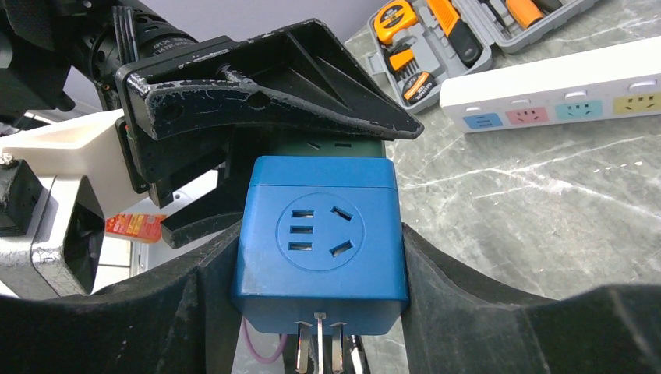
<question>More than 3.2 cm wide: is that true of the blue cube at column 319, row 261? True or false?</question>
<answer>True</answer>
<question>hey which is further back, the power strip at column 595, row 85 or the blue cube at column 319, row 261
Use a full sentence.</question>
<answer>Comparing the blue cube at column 319, row 261 and the power strip at column 595, row 85, the more distant object is the power strip.</answer>
